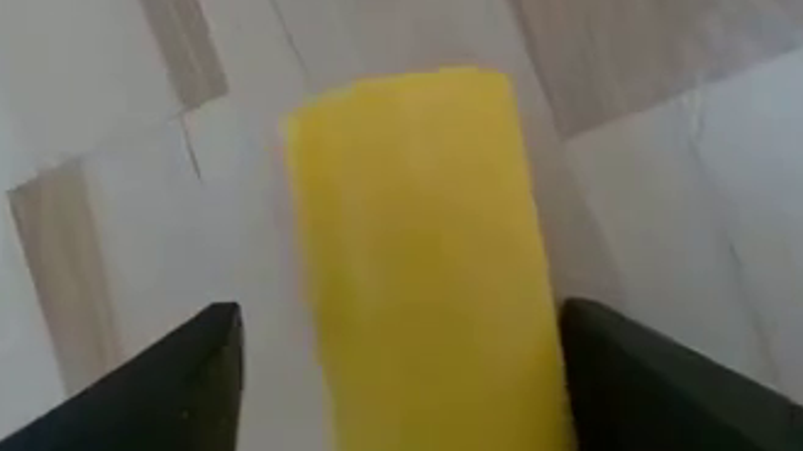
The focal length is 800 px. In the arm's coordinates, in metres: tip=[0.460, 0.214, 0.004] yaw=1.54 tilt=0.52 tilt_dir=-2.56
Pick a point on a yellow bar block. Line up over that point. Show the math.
Yellow bar block: pixel (428, 281)
Where the gripper would land: (411, 340)
Error right in the image ≈ 0.008 m
Error up in the image ≈ 0.008 m
Image right, in the arm's axes = (cos(yaw), sin(yaw)) = (cos(1.54), sin(1.54)) = (0.031, 1.000)
Image up, in the arm's axes = (-sin(yaw), cos(yaw)) = (-1.000, 0.031)
Move = error right × image right + error up × image up = 0.008 × (0.031, 1.000) + 0.008 × (-1.000, 0.031) = (-0.008, 0.008) m
Goal = tip + move = (0.460, 0.214) + (-0.008, 0.008) = (0.452, 0.222) m
Length of the move = √((-0.008)² + 0.008²) = 0.011 m
Already lined up (within 0.02 m)? 0.011 < 0.02, so yes
